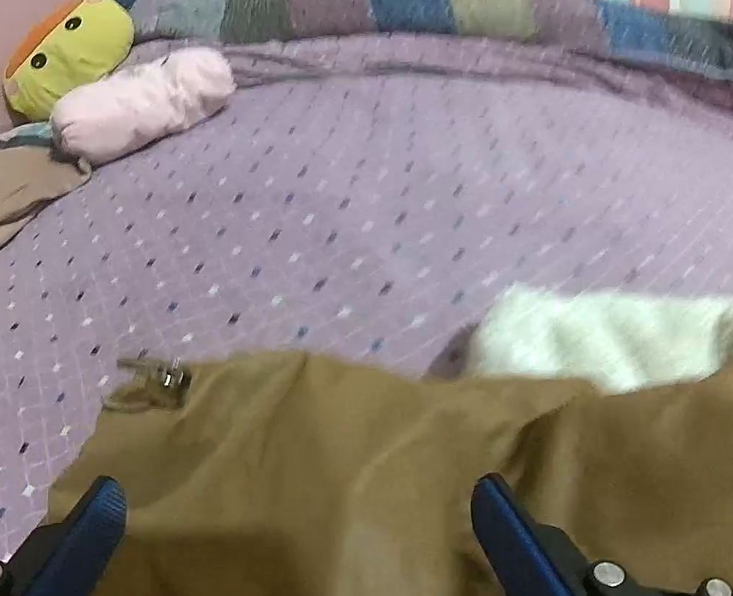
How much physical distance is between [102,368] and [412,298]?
0.734 ft

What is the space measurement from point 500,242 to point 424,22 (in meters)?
0.642

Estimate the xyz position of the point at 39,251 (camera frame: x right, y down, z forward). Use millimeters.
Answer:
(-347, -63, 386)

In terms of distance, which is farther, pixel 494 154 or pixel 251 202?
pixel 494 154

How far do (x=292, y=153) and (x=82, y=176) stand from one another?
30.5 centimetres

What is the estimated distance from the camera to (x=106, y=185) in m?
0.482

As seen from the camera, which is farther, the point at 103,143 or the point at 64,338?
the point at 103,143

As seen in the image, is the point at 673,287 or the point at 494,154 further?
the point at 494,154

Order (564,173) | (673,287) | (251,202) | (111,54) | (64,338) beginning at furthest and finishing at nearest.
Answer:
(111,54)
(564,173)
(251,202)
(673,287)
(64,338)

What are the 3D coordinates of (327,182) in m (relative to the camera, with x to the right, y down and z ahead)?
(-0.036, -0.115, 0.435)

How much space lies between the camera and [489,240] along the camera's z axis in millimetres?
371

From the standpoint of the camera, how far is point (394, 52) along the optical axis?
75.7cm

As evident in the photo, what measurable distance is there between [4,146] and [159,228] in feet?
1.661

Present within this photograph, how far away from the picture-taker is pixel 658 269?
350 millimetres

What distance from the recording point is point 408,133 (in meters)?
0.546

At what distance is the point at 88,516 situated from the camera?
0.246ft

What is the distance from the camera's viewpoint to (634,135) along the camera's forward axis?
60.0cm

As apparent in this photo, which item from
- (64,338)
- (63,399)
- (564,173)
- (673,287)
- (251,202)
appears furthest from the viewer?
(564,173)

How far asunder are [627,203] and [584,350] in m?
0.282

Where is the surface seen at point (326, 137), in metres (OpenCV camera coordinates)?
(-0.045, -0.204, 0.541)

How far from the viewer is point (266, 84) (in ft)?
2.478

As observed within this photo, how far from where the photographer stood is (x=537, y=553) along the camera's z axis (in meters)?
0.076

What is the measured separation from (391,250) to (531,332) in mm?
146
